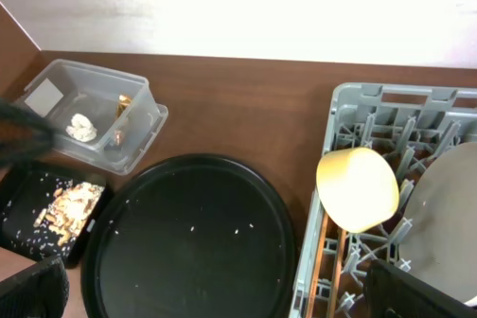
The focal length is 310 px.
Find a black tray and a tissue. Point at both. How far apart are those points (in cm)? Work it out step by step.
Black tray: pixel (6, 214), depth ≈ 66.2 cm
Tissue: pixel (80, 128), depth ≈ 69.4 cm
Difference in the image plane ≈ 24.3 cm
Depth difference = 69.4 − 66.2 = 3.2 cm
Straight-line distance = √(difference in the image plane² + depth difference²) = √(24.3² + 3.2²) = 24.5 cm
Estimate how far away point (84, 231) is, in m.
0.562
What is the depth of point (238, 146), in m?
0.610
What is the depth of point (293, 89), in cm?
65.5
